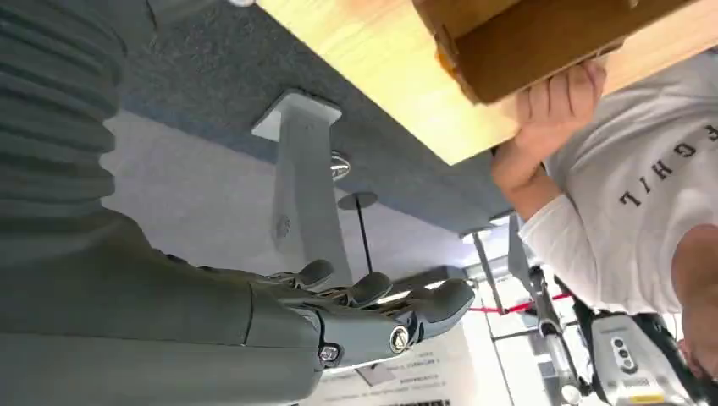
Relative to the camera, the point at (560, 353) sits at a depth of 165.4cm.
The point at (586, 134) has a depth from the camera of 75.3cm.
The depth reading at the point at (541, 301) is 178.0cm.
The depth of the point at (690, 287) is 57.8cm.
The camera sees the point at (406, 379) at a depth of 510.4cm.
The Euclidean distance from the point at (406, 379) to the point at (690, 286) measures 508.3cm.
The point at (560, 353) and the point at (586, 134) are 130.1cm apart.
